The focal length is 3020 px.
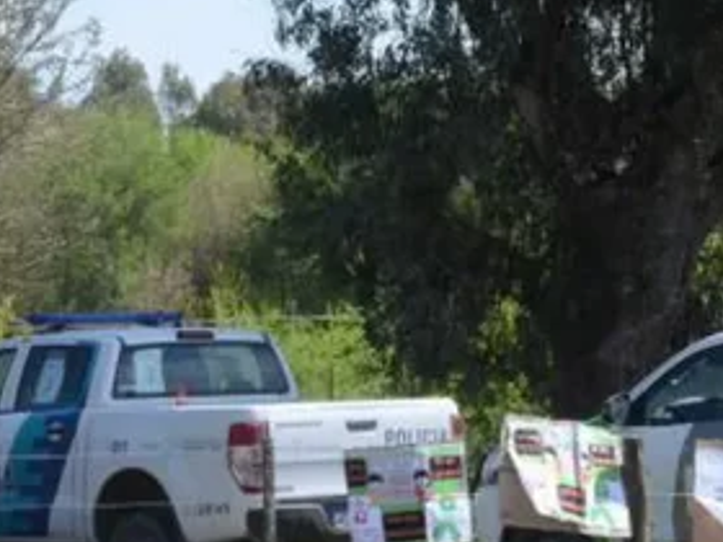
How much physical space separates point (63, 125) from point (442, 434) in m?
11.6

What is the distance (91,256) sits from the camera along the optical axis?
50.0m

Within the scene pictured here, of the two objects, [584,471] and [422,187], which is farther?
[422,187]

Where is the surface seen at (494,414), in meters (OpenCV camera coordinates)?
(1.36, 1.46, 30.89)

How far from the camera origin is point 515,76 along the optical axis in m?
26.0

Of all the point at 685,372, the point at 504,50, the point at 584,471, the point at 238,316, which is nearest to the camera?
the point at 584,471

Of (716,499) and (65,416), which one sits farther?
(65,416)

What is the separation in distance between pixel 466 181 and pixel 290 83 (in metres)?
1.89

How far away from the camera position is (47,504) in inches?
813

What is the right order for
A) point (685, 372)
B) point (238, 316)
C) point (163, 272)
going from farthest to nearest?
point (163, 272) → point (238, 316) → point (685, 372)

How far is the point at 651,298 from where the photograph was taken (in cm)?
2635

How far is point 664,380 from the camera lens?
1910cm

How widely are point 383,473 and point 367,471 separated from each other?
0.27 ft

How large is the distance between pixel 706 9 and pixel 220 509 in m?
8.14

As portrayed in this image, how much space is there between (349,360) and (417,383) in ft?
60.3

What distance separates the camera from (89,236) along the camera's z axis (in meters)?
40.0

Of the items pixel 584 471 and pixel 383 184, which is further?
pixel 383 184

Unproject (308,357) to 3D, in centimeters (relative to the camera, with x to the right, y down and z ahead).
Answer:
(-84, 137, 4775)

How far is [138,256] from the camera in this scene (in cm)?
7219

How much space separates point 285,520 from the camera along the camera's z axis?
19.0 m

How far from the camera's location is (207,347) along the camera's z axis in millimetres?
21152

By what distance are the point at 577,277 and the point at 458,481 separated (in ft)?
39.1

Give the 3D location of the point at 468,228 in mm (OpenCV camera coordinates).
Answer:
(953, -379, 26896)
